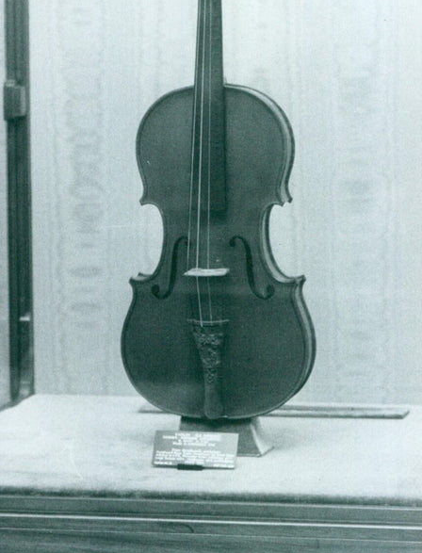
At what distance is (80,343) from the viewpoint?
2.37 metres

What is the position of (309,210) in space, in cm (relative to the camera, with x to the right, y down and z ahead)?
(14, -9, 228)

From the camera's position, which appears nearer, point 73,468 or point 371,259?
point 73,468

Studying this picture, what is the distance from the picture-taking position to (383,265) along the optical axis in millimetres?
2242

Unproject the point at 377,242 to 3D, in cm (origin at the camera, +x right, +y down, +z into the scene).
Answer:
(23, -5, 224)

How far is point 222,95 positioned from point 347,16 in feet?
1.19

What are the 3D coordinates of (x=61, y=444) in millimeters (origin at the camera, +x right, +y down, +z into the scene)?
(-190, 214, 2034)

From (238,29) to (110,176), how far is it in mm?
283

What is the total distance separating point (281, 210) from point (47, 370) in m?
0.43

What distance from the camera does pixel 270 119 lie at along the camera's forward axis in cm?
192

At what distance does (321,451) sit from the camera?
6.50 ft

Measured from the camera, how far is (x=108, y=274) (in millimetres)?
2318

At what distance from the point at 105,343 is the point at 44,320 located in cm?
11

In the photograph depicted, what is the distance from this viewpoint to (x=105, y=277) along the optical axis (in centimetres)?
232

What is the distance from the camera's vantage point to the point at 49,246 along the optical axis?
237 cm

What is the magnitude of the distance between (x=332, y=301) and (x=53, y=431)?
1.49ft

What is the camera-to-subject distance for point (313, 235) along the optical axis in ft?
7.48

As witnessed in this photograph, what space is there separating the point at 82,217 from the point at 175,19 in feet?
1.04

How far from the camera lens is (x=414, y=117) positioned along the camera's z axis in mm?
2235

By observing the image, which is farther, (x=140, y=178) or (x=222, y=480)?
(x=140, y=178)

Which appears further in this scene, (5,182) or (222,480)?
(5,182)
